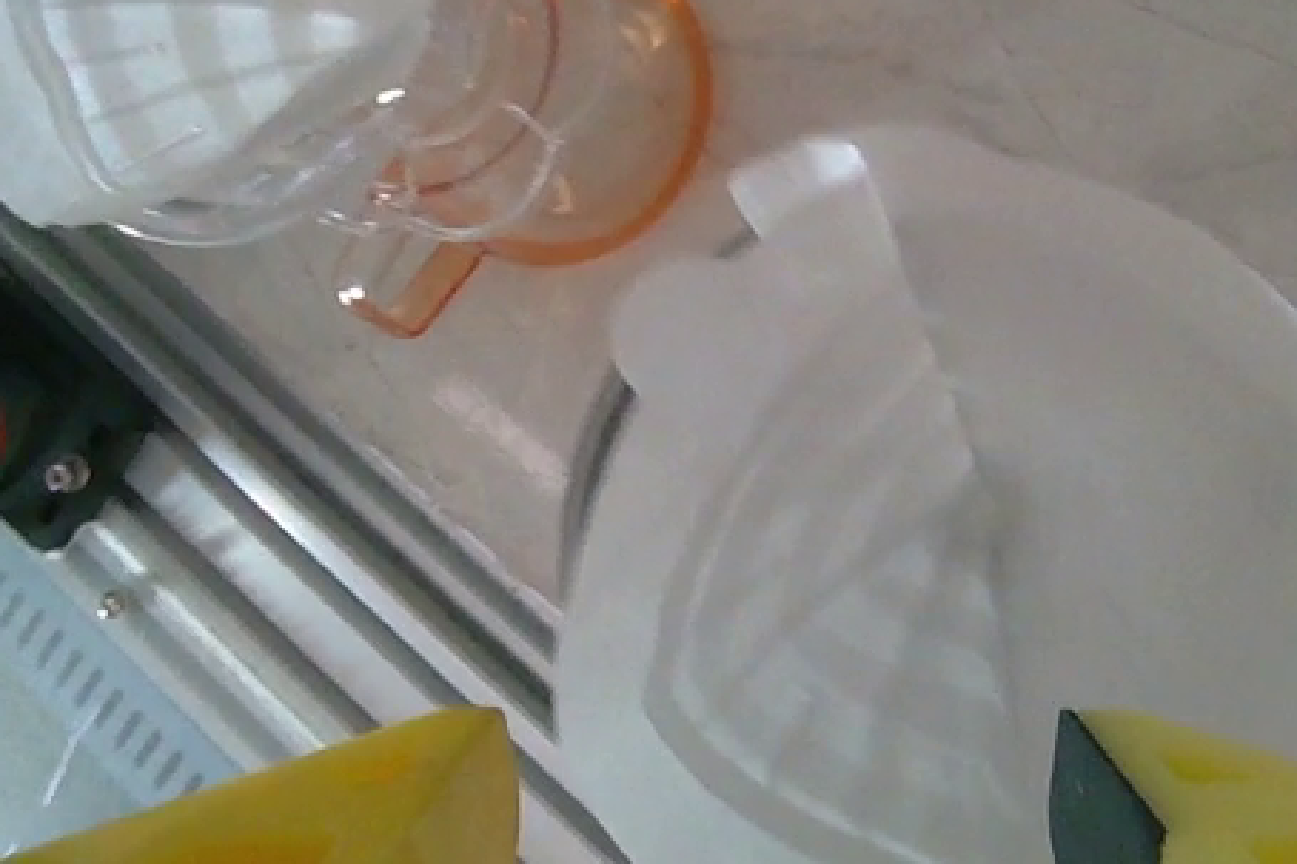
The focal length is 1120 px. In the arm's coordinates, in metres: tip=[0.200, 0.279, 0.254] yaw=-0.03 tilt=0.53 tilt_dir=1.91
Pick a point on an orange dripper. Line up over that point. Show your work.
Orange dripper: pixel (597, 126)
Where the gripper would land: (900, 576)
Error right in the picture ≈ -0.109 m
Error up in the picture ≈ 0.113 m
Picture right, in the arm's axes = (cos(yaw), sin(yaw)) = (cos(-0.03), sin(-0.03)) = (1.000, -0.030)
Picture up, in the arm's axes = (-sin(yaw), cos(yaw)) = (0.030, 1.000)
Move = error right * picture right + error up * picture up = -0.109 * (1.000, -0.030) + 0.113 * (0.030, 1.000) = (-0.106, 0.116) m
New position = tip + move = (0.200, 0.279) + (-0.106, 0.116) = (0.094, 0.395) m
Distance to move = sqrt((-0.106)^2 + 0.116^2) = 0.157 m
Already lined up (within 0.02 m)? 0.157 >= 0.02, so no
